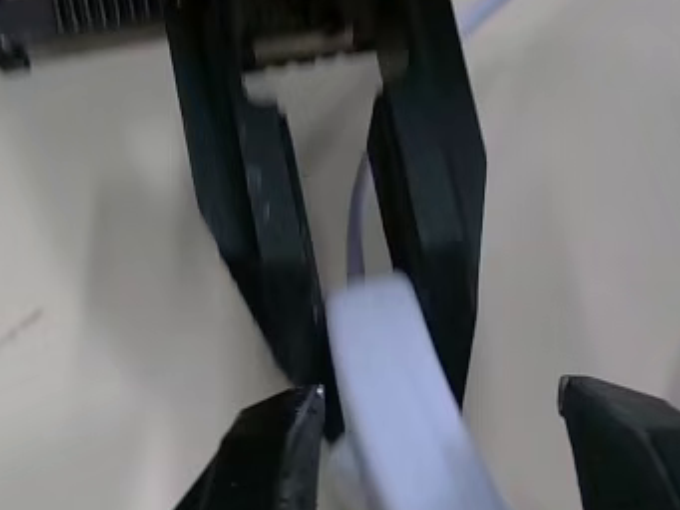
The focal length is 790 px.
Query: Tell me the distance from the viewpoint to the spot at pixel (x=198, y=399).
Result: The distance from the camera to the spot at pixel (x=198, y=399) comes out to 16.8 centimeters.
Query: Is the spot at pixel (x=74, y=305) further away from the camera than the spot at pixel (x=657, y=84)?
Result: no
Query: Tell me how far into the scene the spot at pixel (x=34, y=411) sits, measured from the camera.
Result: The spot at pixel (x=34, y=411) sits 16.4 centimeters from the camera.
